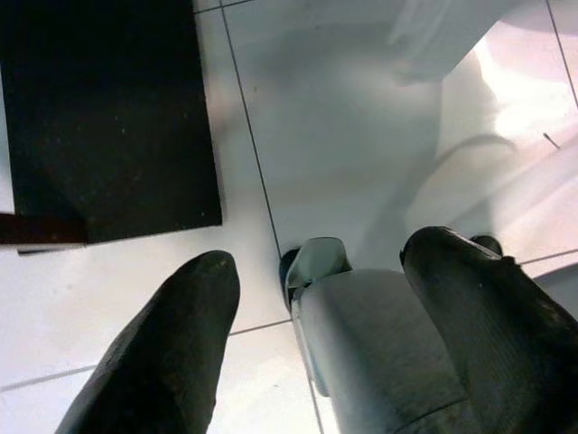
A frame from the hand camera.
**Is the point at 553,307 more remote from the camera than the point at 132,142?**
No

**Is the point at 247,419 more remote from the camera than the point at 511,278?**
Yes

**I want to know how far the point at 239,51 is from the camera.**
That's 58.9 cm.

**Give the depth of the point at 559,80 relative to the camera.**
60.8 cm.

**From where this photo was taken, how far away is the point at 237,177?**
It's about 58.7 cm away.

